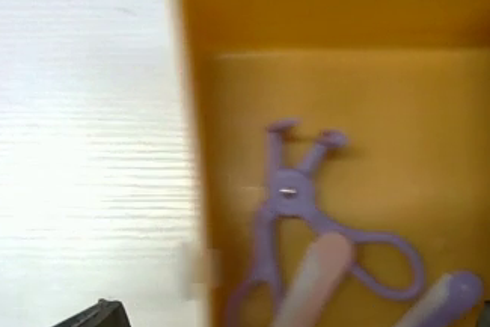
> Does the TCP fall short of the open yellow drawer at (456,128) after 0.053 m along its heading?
yes
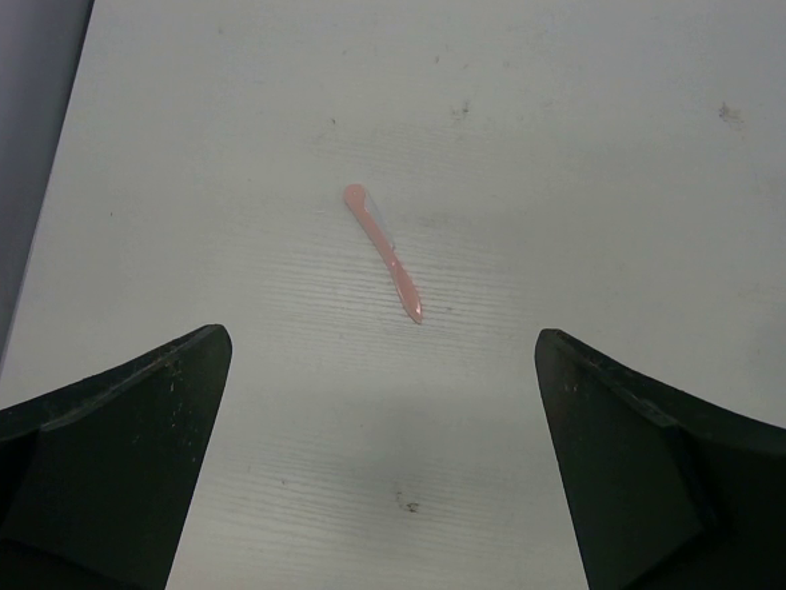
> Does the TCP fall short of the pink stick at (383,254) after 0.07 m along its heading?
yes
